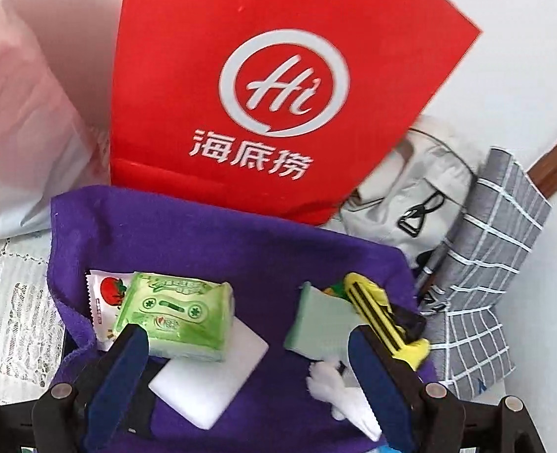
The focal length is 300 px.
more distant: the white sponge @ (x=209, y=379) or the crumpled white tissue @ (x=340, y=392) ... the crumpled white tissue
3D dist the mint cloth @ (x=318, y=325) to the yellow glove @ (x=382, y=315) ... 0.059 meters
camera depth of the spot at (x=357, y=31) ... 0.156 meters
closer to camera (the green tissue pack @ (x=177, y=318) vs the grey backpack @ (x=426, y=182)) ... the green tissue pack
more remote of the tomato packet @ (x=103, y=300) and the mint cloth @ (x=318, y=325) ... the mint cloth
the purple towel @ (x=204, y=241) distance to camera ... 0.260 meters
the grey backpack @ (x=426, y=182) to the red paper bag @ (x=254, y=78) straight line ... 0.224 meters
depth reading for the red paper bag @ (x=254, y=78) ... 0.179 meters
